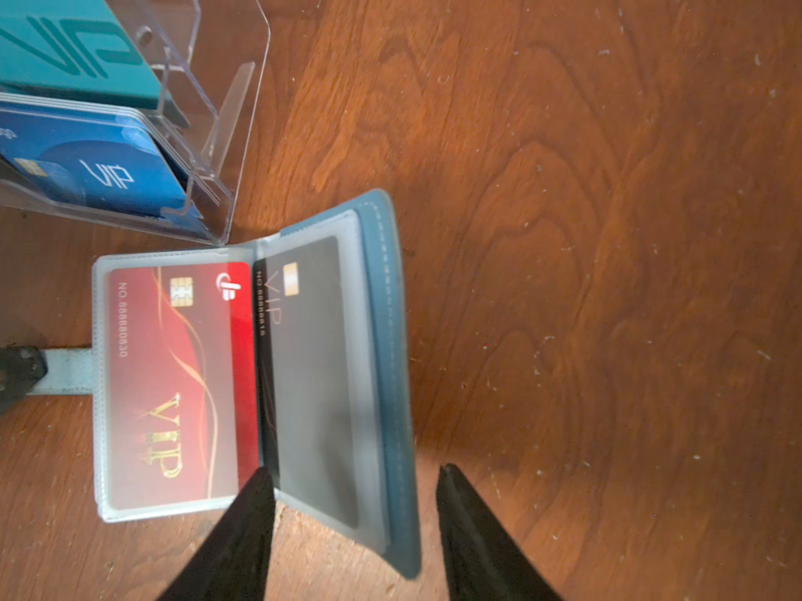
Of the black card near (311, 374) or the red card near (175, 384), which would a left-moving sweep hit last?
The red card.
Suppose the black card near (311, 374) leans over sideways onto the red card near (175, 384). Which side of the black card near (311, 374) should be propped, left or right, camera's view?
Left.
